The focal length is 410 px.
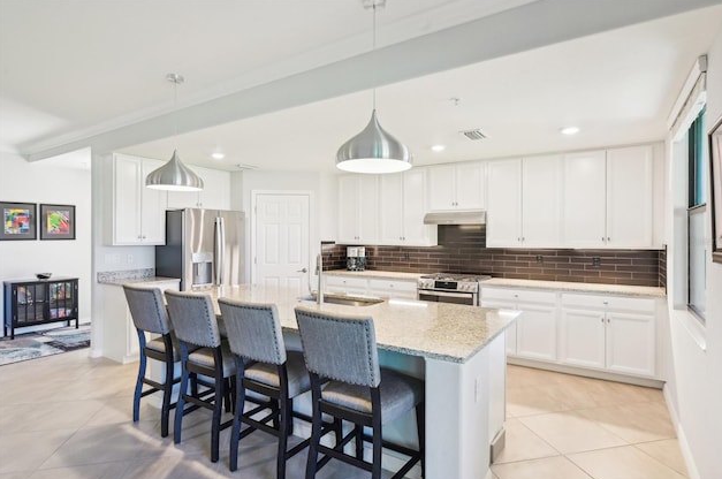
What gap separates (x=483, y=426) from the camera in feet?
6.87

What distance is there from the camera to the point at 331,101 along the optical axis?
9.19 feet

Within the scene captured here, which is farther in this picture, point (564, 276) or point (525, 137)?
point (564, 276)

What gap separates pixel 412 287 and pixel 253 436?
8.93ft

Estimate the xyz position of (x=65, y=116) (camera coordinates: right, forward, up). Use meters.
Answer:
(-3.02, 4.21, 1.25)

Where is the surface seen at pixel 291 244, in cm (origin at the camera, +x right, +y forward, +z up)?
(-96, 573, -7)

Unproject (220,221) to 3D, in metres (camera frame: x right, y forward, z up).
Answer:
(-1.75, 5.12, 0.22)

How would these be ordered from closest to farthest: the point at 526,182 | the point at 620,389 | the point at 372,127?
the point at 372,127
the point at 620,389
the point at 526,182

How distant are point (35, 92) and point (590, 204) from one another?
206 inches

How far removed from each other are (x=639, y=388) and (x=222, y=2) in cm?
444

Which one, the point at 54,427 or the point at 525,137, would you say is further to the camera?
the point at 525,137

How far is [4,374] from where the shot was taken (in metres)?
4.12

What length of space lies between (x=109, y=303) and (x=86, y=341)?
1221mm

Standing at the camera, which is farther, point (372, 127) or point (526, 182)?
point (526, 182)

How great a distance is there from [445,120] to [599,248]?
7.38 ft

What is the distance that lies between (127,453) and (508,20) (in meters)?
3.37

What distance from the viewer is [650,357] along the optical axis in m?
3.64

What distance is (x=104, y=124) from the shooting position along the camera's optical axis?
4.41m

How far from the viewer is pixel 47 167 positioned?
6025 millimetres

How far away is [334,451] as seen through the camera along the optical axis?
6.63 ft

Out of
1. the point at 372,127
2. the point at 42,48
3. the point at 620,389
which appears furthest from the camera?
the point at 620,389

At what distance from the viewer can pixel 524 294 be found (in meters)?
4.26

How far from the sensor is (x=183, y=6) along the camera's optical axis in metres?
2.20
